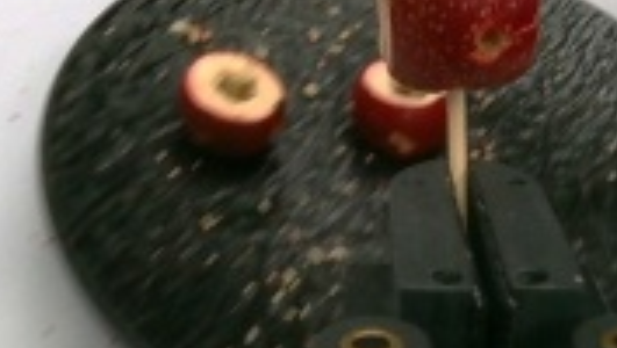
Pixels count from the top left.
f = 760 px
Input: From where the camera stands, is the spot at pixel <325, 8> or the spot at pixel <315, 252> closer?
Output: The spot at pixel <315, 252>
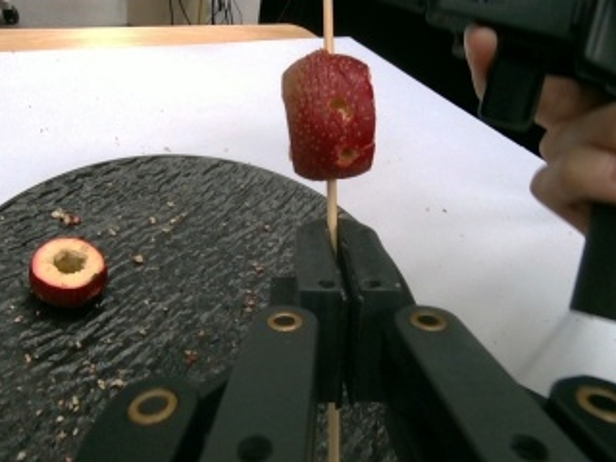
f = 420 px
Input: From where the camera stands, is the spot at pixel <251, 41> or the spot at pixel <85, 370> closer?
Output: The spot at pixel <85, 370>
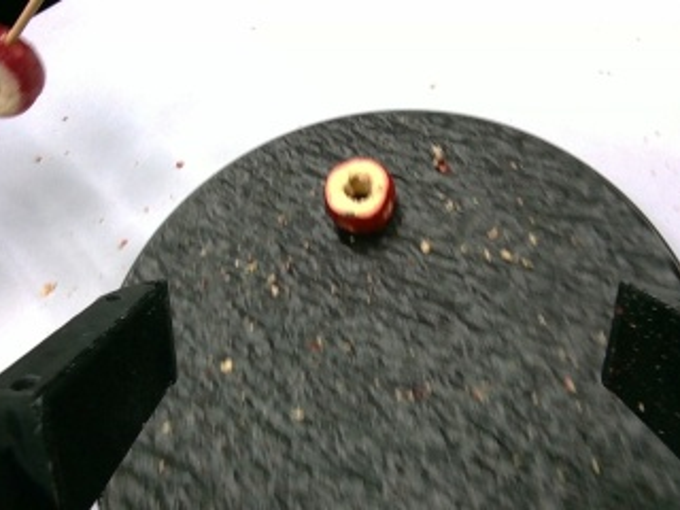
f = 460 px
Input: From where the camera stands, is the spot at pixel <506, 387> or the spot at pixel <568, 158> closer?
Output: The spot at pixel <506, 387>
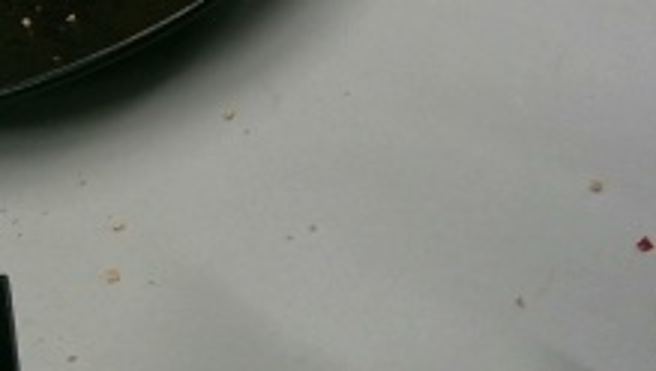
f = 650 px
Input: From where the camera stands, is the spot at pixel <19, 222> or the spot at pixel <597, 309> closer?
Output: The spot at pixel <597, 309>
